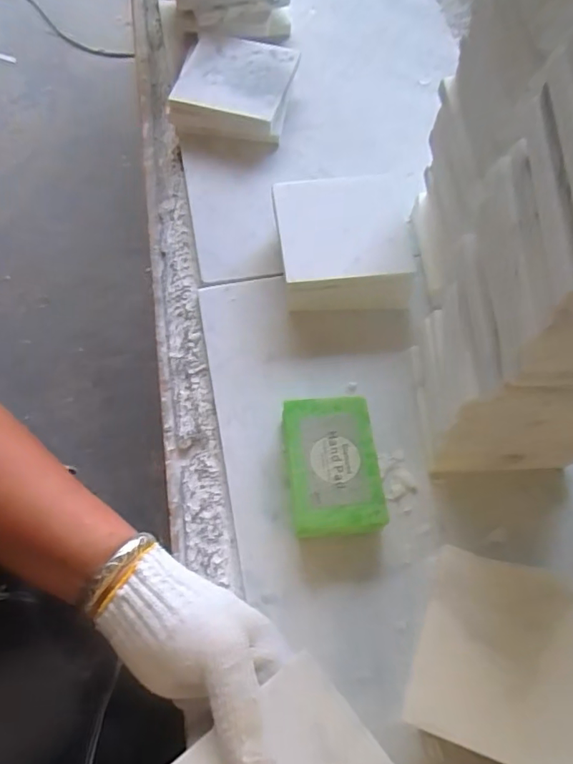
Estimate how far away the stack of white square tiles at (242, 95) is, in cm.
51.1
